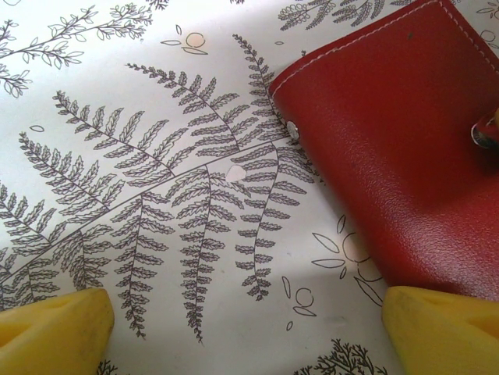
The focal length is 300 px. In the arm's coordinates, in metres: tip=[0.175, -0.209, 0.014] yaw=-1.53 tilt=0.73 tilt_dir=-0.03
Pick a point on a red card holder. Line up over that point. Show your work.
Red card holder: at (385, 103)
Where the gripper would land: (257, 298)
Error right in the picture ≈ 0.040 m
Error up in the picture ≈ 0.058 m
Picture right, in the arm's axes = (cos(yaw), sin(yaw)) = (cos(-1.53), sin(-1.53)) = (0.041, -0.999)
Picture up, in the arm's axes = (-sin(yaw), cos(yaw)) = (0.999, 0.041)
Move = error right * picture right + error up * picture up = 0.040 * (0.041, -0.999) + 0.058 * (0.999, 0.041) = (0.060, -0.038) m
Goal = tip + move = (0.175, -0.209) + (0.060, -0.038) = (0.235, -0.247) m
Length of the move = sqrt(0.060^2 + (-0.038)^2) = 0.071 m
Lined up before moving (within 0.02 m)? 0.071 >= 0.02, so no
